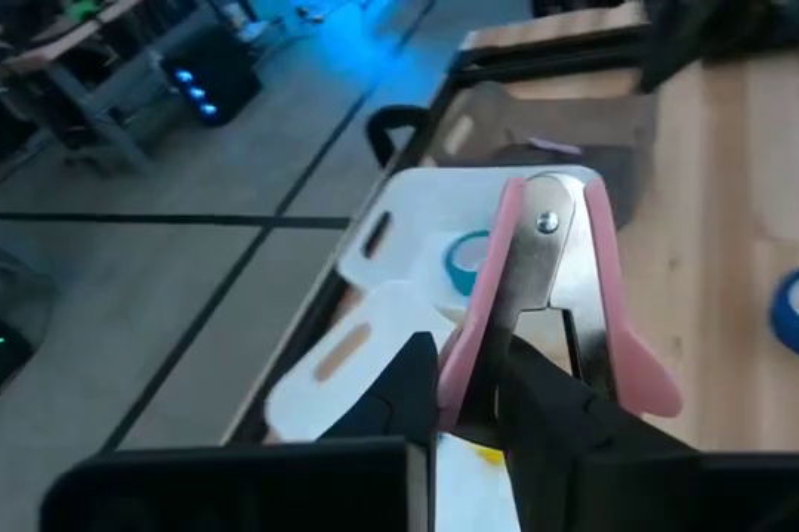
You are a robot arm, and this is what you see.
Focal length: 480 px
Input: Work out how much the end effector should move sideways and vertically to point at the pink stapler remover located at (549, 281).
Output: 15 mm right; 19 mm up
Input: what depth is the pink stapler remover located at (549, 281) at
Output: 100 mm
